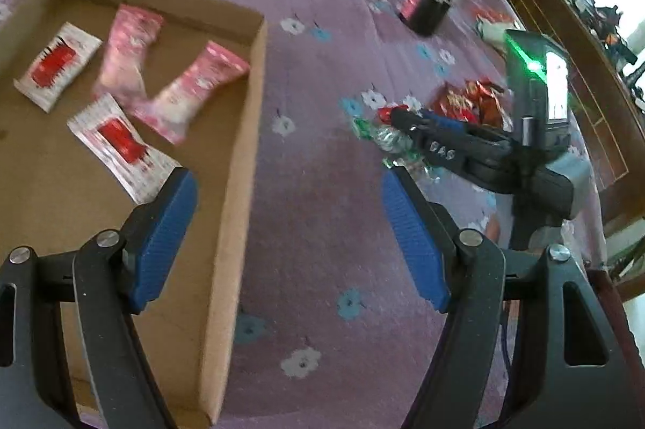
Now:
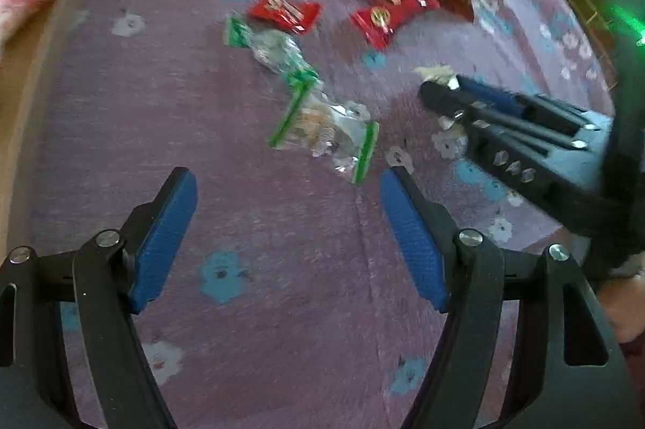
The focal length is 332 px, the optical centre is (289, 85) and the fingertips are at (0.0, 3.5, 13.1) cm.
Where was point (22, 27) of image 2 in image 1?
[201, 112]
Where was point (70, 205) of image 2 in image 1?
[251, 257]
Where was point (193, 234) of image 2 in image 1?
[333, 278]
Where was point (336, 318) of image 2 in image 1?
[408, 332]
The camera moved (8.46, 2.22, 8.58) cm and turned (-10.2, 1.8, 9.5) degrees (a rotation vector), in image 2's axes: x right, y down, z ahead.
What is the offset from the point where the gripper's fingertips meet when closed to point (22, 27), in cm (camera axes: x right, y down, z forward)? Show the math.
Same point in image 1: (201, 112)
Lens distortion: too large to triangulate
Depth by eye ≈ 14.8 cm
Right of the camera ≈ -15.9 cm
Down from the camera ≈ -3.5 cm
Offset = (right, down, depth) - fingertips = (-15.9, -3.5, 14.8) - (0.0, 3.5, 13.1) = (-15.9, -7.0, 1.7) cm
Would the fingertips close on that exact spot? no
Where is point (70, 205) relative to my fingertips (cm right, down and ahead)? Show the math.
Same point in image 1: (251, 257)
Lens distortion: too large to triangulate
Depth by eye ≈ 12.0 cm
Right of the camera ≈ -10.0 cm
Down from the camera ≈ 5.5 cm
Offset = (right, down, depth) - fingertips = (-10.0, 5.5, 12.0) - (0.0, 3.5, 13.1) = (-10.0, 2.0, -1.1) cm
Would the fingertips close on that exact spot? no
